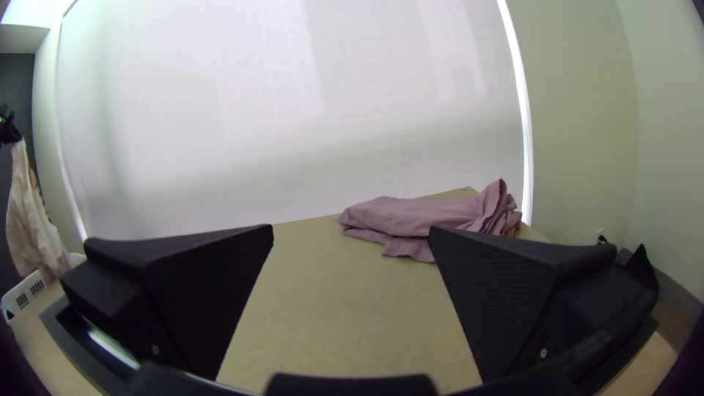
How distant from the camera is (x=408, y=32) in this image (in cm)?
57.2

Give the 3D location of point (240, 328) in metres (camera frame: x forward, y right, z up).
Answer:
(0.236, -0.135, -0.194)

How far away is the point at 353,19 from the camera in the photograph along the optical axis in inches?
22.09

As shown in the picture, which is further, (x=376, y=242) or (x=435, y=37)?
(x=435, y=37)

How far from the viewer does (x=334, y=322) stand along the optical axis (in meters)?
0.239

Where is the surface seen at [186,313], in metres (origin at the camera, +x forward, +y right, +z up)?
(0.048, -0.044, -0.039)

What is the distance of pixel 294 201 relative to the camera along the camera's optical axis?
648 millimetres

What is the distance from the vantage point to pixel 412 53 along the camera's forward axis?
23.00 inches

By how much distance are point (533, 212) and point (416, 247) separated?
594mm

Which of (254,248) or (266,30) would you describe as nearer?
(254,248)

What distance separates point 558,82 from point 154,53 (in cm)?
118.1

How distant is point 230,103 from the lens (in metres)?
0.596

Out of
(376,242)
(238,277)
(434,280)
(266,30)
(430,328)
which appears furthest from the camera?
(266,30)

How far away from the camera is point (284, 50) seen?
0.574 metres

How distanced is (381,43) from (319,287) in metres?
0.557

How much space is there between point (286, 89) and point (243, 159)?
21.4 cm

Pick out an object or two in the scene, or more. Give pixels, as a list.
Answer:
- cloth (31, 213)

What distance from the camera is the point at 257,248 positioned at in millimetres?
88
